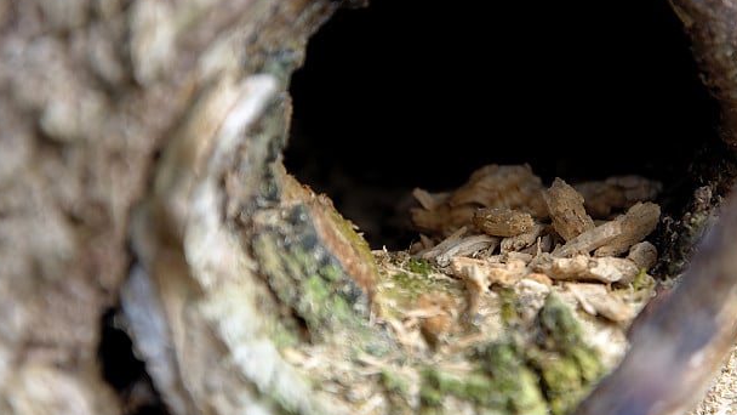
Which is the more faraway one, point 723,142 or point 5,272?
point 723,142
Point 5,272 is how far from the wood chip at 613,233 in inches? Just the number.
2.6
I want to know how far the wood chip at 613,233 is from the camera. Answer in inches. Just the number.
5.6
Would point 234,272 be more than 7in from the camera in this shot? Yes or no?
no
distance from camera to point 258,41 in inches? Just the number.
4.8
